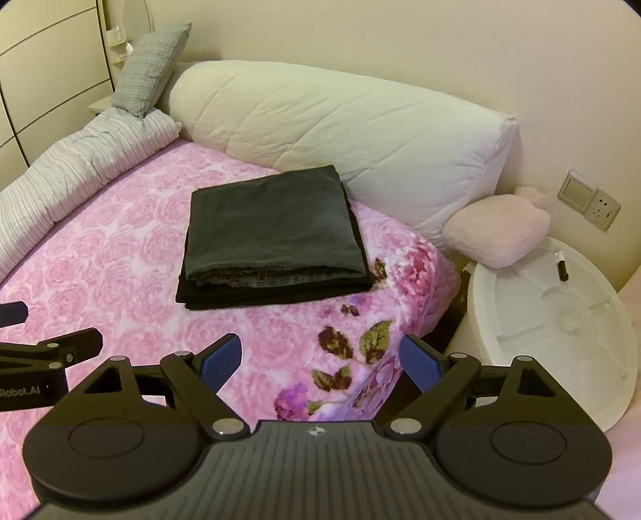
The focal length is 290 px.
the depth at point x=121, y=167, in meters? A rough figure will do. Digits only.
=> 0.84
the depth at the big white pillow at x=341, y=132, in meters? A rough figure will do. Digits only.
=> 0.65
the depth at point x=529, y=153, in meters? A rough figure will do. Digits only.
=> 0.56
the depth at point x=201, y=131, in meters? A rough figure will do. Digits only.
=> 0.91
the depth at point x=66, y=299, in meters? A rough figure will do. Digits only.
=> 0.54
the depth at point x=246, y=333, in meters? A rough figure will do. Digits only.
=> 0.49
